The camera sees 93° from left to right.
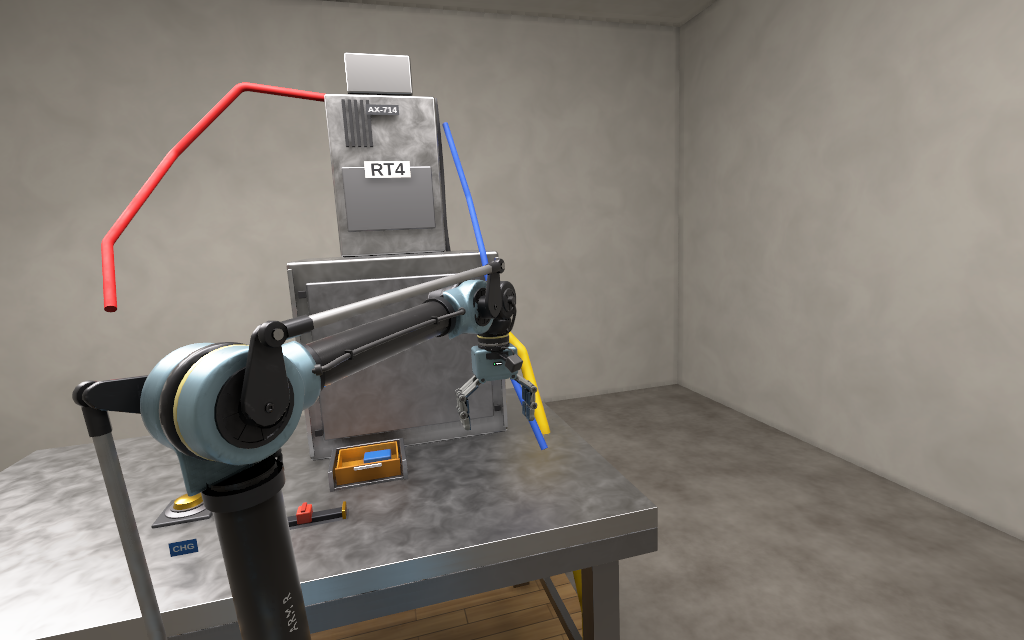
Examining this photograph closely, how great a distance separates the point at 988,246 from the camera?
7.364 ft

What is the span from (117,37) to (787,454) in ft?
16.868

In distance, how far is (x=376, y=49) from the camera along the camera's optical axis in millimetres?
3616

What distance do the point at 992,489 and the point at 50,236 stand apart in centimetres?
559.4

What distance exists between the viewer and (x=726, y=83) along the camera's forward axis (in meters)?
3.751

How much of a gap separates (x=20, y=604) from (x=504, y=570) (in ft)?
2.916

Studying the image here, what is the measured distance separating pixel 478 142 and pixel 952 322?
320.4cm

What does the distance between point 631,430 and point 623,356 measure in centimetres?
100.7

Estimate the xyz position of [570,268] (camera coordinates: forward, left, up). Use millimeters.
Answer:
(4278, -512, 451)

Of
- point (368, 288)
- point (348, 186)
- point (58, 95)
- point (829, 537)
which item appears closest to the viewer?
point (368, 288)

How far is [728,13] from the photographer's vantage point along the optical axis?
3666 mm

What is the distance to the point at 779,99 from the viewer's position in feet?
10.794

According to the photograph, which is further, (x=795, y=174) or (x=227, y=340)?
(x=227, y=340)

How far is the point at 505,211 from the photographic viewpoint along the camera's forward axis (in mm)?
4050

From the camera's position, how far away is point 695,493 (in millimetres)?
2754

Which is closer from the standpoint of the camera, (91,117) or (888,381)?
(888,381)

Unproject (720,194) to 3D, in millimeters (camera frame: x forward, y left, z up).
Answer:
(3926, -1675, 1008)

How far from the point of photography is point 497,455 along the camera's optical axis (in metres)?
1.408

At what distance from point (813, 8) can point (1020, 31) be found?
1.185 meters

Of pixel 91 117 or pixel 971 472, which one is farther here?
pixel 91 117

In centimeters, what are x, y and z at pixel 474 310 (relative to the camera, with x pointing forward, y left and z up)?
(82.8, 6.4, 1.6)

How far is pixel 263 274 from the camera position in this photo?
363.0 centimetres

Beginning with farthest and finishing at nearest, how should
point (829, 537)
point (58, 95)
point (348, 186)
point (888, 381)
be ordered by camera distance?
point (58, 95) → point (888, 381) → point (829, 537) → point (348, 186)
